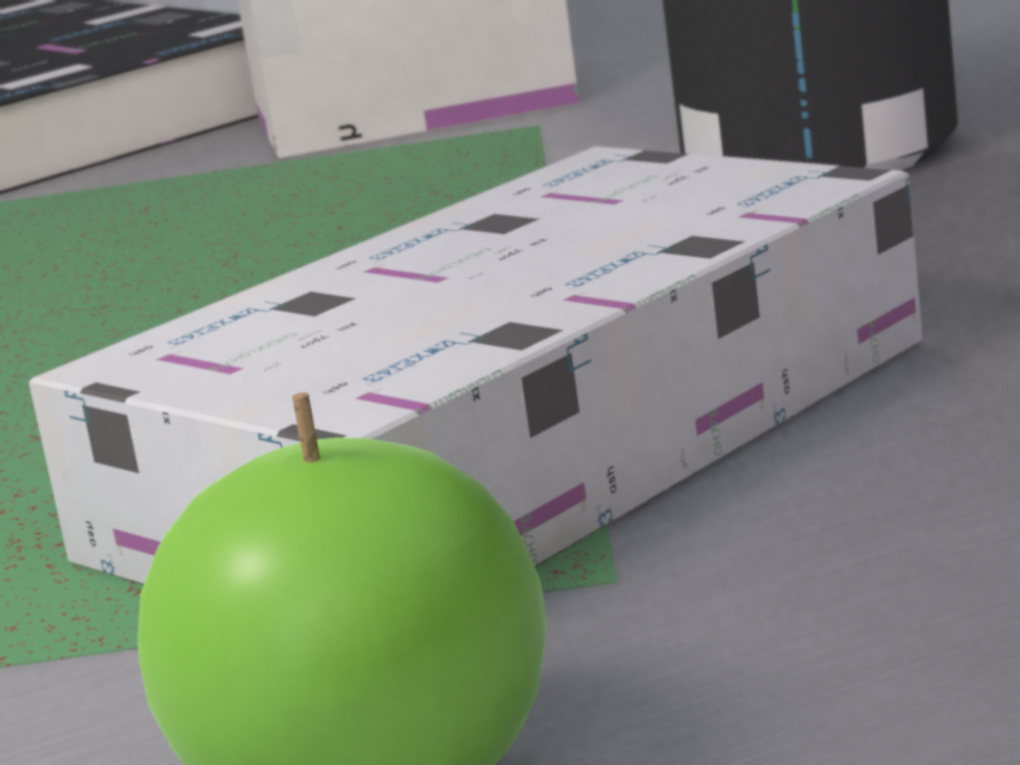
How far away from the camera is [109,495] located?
0.445 m

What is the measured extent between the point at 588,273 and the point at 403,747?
16.2 cm

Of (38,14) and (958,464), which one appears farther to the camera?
(38,14)

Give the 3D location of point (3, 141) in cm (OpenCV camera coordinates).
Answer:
(-17.3, -8.2, 78.5)

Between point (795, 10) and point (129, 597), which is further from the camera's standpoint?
point (795, 10)

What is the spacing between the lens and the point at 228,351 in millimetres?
449

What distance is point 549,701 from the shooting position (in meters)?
0.379

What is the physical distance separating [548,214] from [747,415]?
7.1 centimetres

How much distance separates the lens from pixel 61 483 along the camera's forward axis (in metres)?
0.455

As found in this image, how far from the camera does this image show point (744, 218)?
0.486m

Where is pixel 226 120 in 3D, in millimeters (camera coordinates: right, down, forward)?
(-103, -96, 839)

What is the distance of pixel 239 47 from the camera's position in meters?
0.837

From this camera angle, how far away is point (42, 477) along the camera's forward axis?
1.686 ft

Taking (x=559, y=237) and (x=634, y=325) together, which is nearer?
(x=634, y=325)

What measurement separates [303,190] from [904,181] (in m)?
0.274

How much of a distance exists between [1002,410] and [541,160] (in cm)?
27.8

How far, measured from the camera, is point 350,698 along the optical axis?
319mm
